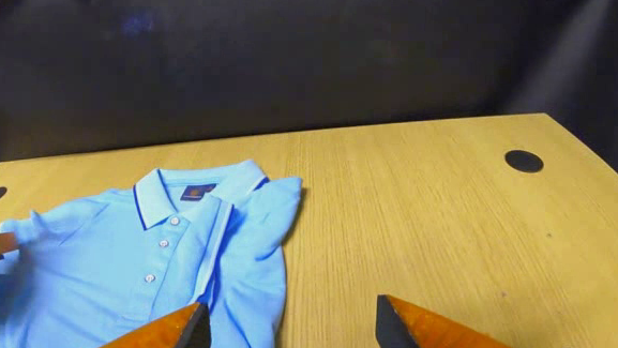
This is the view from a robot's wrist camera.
(1) Which of the surface at (552,233) or the surface at (295,130) is the shorter distance from the camera? Tell me briefly.
Solution: The surface at (552,233), I think.
(2) The surface at (539,305) — depth, in mm? Roughly is fine. Tell me briefly.
Solution: Around 215 millimetres.
(3) Is the surface at (189,224) nearer to the camera than the surface at (325,188), or the other way round? Tell me briefly.
Solution: The surface at (189,224) is closest.
(4) Find the real distance, not the image one, between the surface at (189,224) and the surface at (539,305). Measure in mm. Roughly is fine. Tell me briefly.
Solution: roughly 341 millimetres
(5) distance camera the surface at (295,174)
Measure in mm. Roughly is fine. Tell me briefly.
Solution: About 419 millimetres from the camera.
(6) How far back from the lens is the surface at (64,51), in mm? Roughly is fine. Tell me briefly.
Solution: The camera is 383 millimetres from the surface at (64,51).
(7) Work out how far the surface at (325,188) is from the surface at (295,174). Measure in mm. Roughly is fine. Tell me briefly.
Solution: Just about 52 millimetres.
